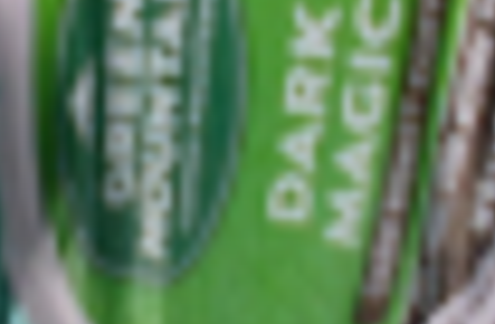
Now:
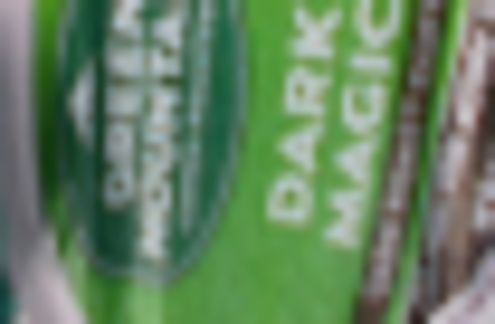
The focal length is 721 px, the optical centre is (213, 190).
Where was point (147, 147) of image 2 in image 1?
moved
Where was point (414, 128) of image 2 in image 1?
moved
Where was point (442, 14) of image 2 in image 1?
moved
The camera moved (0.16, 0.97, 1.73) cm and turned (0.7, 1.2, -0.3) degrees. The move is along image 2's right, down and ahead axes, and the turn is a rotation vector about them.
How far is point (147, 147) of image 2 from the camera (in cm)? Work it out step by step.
In image 1: it moved, so can't triangulate
Depth by eye ≈ 8.9 cm
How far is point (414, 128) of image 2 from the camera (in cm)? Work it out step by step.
In image 1: it moved, so can't triangulate
Depth by eye ≈ 9.7 cm
